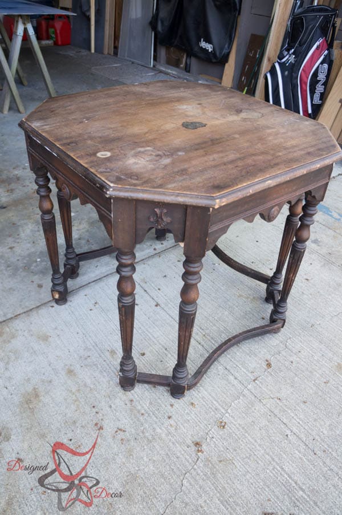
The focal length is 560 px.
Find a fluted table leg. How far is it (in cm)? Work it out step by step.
Position in the image: (190, 292)
Edges: (176, 398), (199, 208)
Span in the image = √((199 − 176)² + (398 − 208)²) = 191 px
Real span ≈ 53.2 cm
Depth = focal length × real span / span in the image = 560 × 53.2 / 191 = 156.0 cm
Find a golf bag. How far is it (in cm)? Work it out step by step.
Position in the image: (304, 62)
Edges: (289, 109), (321, 5)
Span in the image = √((321 − 289)² + (109 − 5)²) = 109 px
Real span ≈ 60.7 cm
Depth = focal length × real span / span in the image = 560 × 60.7 / 109 = 311.9 cm
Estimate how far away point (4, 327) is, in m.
1.933
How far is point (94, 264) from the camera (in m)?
2.222
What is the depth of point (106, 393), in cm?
177.5
